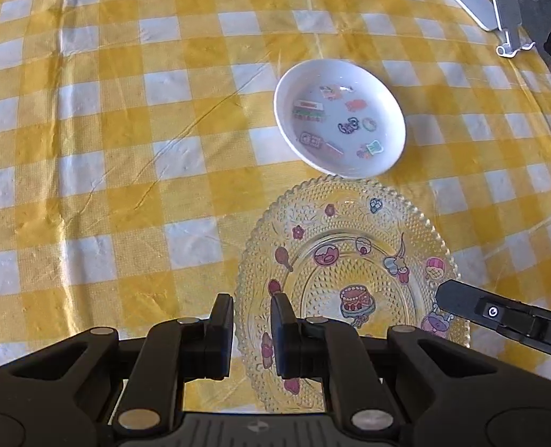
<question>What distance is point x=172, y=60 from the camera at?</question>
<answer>26.3 centimeters</answer>
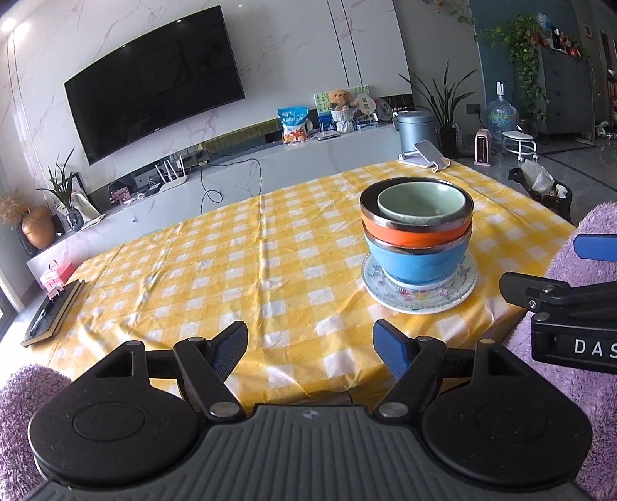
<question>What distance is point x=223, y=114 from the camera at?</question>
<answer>167.8 centimeters</answer>
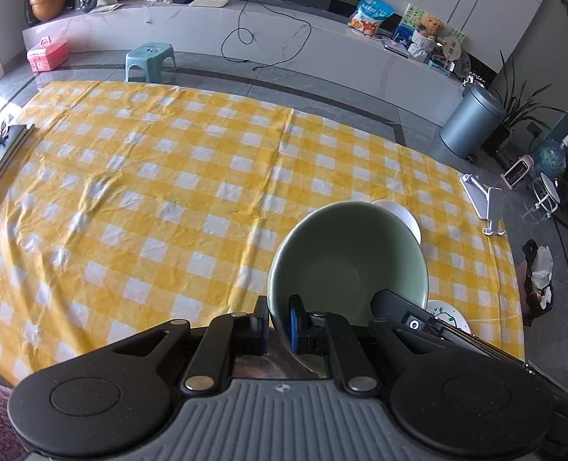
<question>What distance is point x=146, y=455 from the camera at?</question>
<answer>3.3 centimeters</answer>
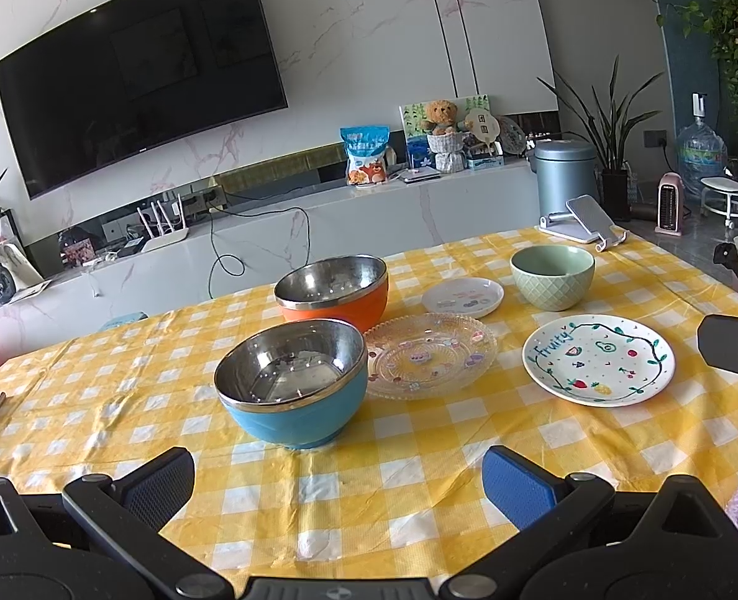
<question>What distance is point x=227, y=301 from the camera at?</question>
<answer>71.3 centimeters</answer>
